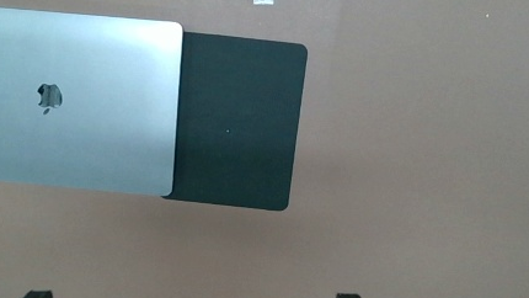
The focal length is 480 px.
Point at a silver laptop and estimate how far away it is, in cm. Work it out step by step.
Pixel: (53, 99)
Edges: (43, 184), (57, 12)
Size in pixels = sqrt((57 - 43)^2 + (184 - 12)^2) = 173 px
True size ≈ 21.0 cm
Distance from the camera = focal length * true size / size in pixels = 480 * 21.0 / 173 = 58.3 cm
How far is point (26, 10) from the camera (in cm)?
55.8
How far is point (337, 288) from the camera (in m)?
0.611
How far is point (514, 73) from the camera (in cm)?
56.6
